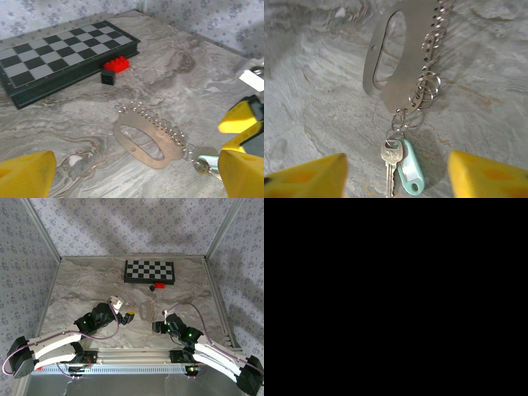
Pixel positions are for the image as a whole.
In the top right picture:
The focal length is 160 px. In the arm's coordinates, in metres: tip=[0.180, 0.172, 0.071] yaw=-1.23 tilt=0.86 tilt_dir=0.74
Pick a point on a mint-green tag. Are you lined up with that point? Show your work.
Mint-green tag: at (409, 171)
Spot straight below the gripper: (425, 157)
Offset right in the image ≈ -0.015 m
Offset up in the image ≈ -0.012 m
Image right, in the arm's axes = (cos(yaw), sin(yaw)) = (cos(-1.23), sin(-1.23)) = (0.334, -0.942)
Image up, in the arm's axes = (-sin(yaw), cos(yaw)) = (0.942, 0.334)
Move = offset right · image right + offset up · image up = -0.015 · (0.334, -0.942) + (-0.012) · (0.942, 0.334) = (-0.016, 0.010) m
New position = tip + move = (0.180, 0.172) + (-0.016, 0.010) = (0.164, 0.182) m
Length of the move = √((-0.016)² + 0.010²) = 0.019 m
Lined up (within 0.02 m)? 0.019 < 0.02, so yes
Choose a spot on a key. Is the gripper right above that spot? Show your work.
Key: at (390, 159)
Spot straight below the gripper: (425, 157)
Offset right in the image ≈ -0.033 m
Offset up in the image ≈ -0.001 m
Image right, in the arm's axes = (cos(yaw), sin(yaw)) = (cos(-1.23), sin(-1.23)) = (0.334, -0.942)
Image up, in the arm's axes = (-sin(yaw), cos(yaw)) = (0.942, 0.334)
Move = offset right · image right + offset up · image up = -0.033 · (0.334, -0.942) + (-0.001) · (0.942, 0.334) = (-0.012, 0.031) m
New position = tip + move = (0.180, 0.172) + (-0.012, 0.031) = (0.168, 0.203) m
Length of the move = √((-0.012)² + 0.031²) = 0.033 m
Lined up (within 0.02 m)? 0.033 ≥ 0.02, so no
